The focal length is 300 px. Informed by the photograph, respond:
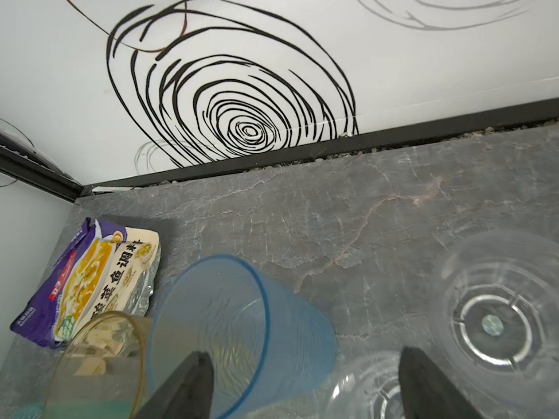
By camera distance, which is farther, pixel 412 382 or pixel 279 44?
pixel 279 44

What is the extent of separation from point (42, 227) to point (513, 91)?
2.504 feet

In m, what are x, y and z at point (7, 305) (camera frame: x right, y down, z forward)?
(-0.456, 0.150, 0.554)

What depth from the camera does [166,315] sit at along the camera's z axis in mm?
198

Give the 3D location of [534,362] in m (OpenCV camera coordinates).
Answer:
(0.180, 0.100, 0.199)

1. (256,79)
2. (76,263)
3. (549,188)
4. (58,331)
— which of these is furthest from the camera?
(76,263)

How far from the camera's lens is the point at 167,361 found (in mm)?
187

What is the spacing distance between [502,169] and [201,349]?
0.28 m

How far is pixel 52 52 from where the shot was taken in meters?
0.36

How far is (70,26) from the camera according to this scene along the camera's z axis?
32.3 cm

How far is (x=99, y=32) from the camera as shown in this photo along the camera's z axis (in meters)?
0.32

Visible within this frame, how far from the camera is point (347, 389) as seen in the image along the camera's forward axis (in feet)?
0.83

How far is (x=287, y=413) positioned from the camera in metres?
0.27

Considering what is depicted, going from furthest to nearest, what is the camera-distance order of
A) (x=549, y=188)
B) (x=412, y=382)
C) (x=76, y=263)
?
(x=76, y=263)
(x=549, y=188)
(x=412, y=382)

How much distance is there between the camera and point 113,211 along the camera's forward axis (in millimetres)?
514

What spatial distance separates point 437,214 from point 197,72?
29.7 cm

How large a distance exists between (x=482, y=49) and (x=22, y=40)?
0.48 meters

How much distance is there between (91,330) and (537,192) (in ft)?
1.18

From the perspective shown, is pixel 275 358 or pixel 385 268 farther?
pixel 385 268

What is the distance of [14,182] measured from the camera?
56.9 cm

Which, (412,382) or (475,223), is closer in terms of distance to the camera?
(412,382)

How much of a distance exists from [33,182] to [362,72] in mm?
607

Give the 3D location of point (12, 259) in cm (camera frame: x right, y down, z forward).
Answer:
(-45.9, 7.9, 56.3)
